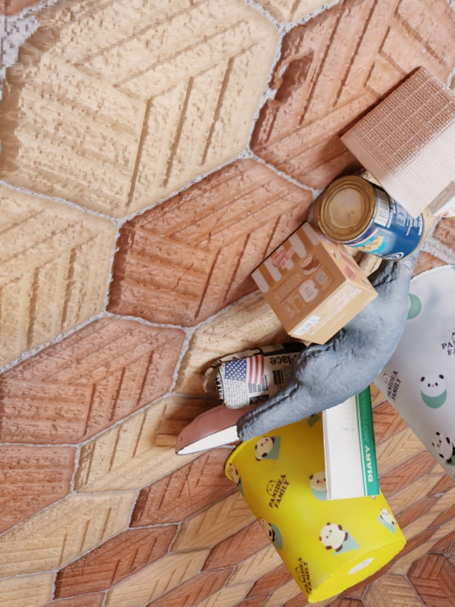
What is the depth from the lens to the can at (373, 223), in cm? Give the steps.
Edges: (319, 195), (419, 243)
True size across the view ~ 12.3 cm
Size in pixels = sqrt((419 - 319)**2 + (243 - 195)**2) = 111 px
Focal length ~ 770 px
Depth = focal length * true size / size in pixels = 770 * 12.3 / 111 = 85.3 cm
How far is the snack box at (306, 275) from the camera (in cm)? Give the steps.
Edges: (277, 247), (346, 324)
True size across the view ~ 11.8 cm
Size in pixels = sqrt((346 - 277)**2 + (324 - 247)**2) = 103 px
Depth = focal length * true size / size in pixels = 770 * 11.8 / 103 = 88.2 cm
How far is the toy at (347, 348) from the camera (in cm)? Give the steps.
Edges: (418, 249), (244, 440)
True size across the view ~ 32.5 cm
Size in pixels = sqrt((418 - 244)**2 + (440 - 249)**2) = 258 px
Depth = focal length * true size / size in pixels = 770 * 32.5 / 258 = 97.0 cm
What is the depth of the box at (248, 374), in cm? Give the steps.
Edges: (204, 373), (303, 349)
True size across the view ~ 13.5 cm
Size in pixels = sqrt((303 - 204)**2 + (373 - 349)**2) = 102 px
Depth = focal length * true size / size in pixels = 770 * 13.5 / 102 = 101.9 cm
